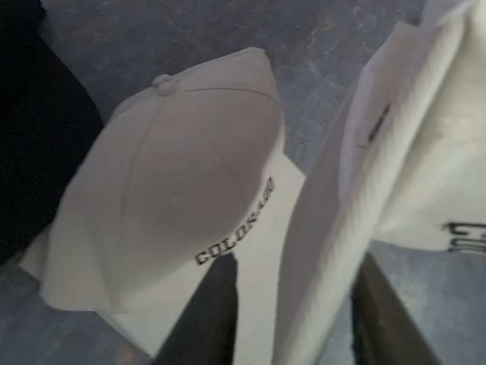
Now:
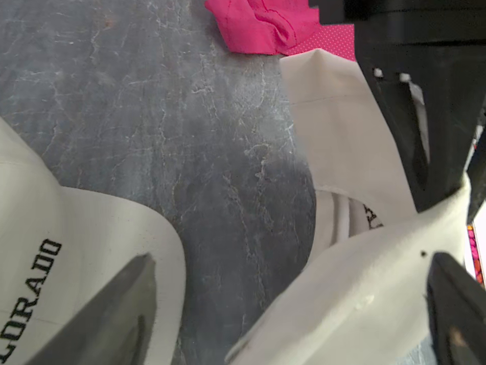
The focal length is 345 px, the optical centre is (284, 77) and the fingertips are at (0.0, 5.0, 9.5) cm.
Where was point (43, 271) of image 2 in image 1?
[265, 200]
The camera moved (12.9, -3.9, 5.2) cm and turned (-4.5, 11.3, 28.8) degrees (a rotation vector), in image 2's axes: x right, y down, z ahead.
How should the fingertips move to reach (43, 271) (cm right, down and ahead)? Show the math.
Same point in image 1: (265, 200)
Lens distortion: small
Corrected for the turn = (265, 200) rotated by (4.5, -11.3, -28.8) degrees = (255, 183)
Shift in x = 255 - 43 = 212 px
Pixels from centre = 255 - 284 = -29 px
Depth = (focal length × move right - pixels from centre × move ahead) / shift = (345 × 12.9 - (-29) × 5.2) / 212 = (4450.5 - (-150.8)) / 212 = 4601.3 / 212 = 21.7 cm
Right of the camera ≈ -15.2 cm
Down from the camera ≈ 11.4 cm
From the fingertips = (right, down, depth) - fingertips = (-15.2, 11.4, 21.7) - (0.0, 5.0, 9.5) = (-15.2, 6.4, 12.2) cm
Is that point where the fingertips would close? no
